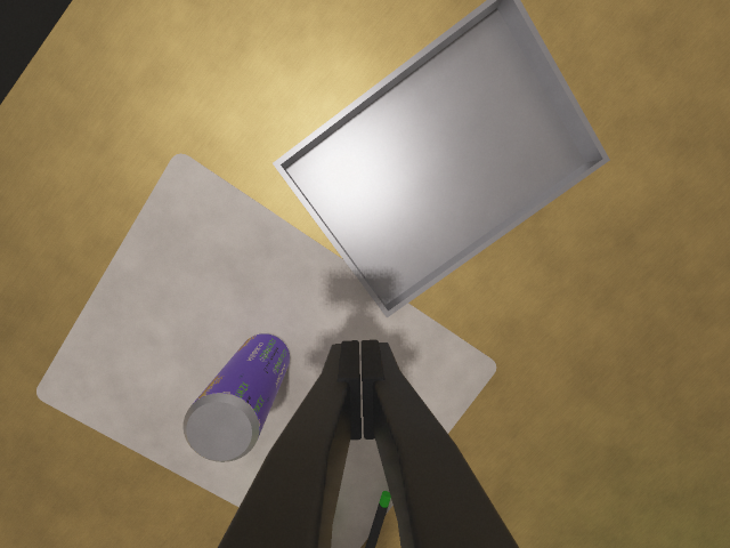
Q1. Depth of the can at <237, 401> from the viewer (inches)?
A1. About 9.5 in from the camera.

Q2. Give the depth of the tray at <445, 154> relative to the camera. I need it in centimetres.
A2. 34.4 cm.

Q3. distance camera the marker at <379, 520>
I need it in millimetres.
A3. Somewhere near 399 mm.

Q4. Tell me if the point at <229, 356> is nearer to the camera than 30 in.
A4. yes

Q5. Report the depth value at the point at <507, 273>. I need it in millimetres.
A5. It's 370 mm away.

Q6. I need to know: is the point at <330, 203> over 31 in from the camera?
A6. no

